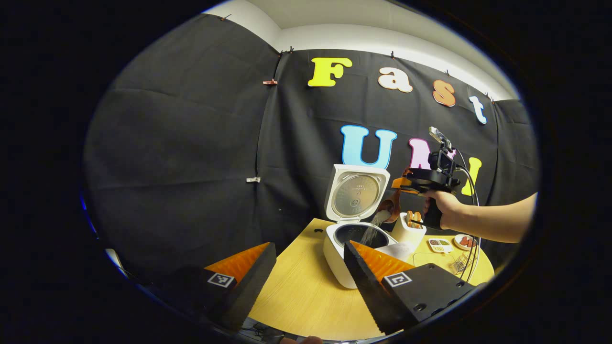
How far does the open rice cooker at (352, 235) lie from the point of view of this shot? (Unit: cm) The depth is 56.9 cm.
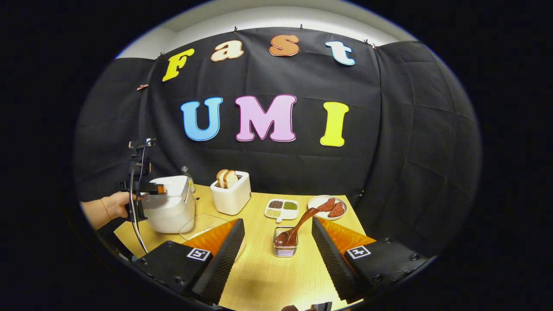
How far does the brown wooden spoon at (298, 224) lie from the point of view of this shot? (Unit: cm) The depth is 38.5 cm.
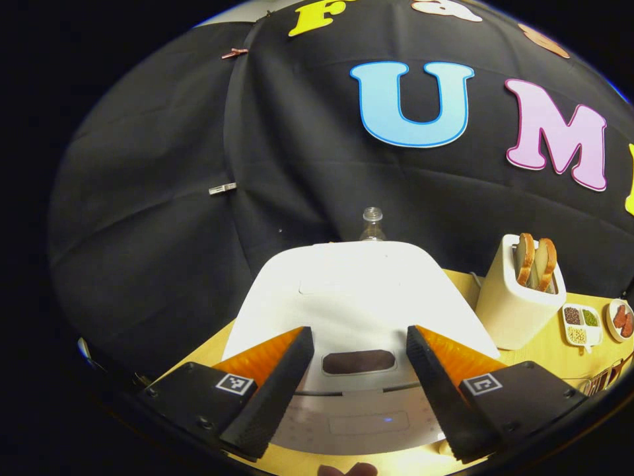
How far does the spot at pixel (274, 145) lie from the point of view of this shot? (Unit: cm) The depth is 65.5 cm.
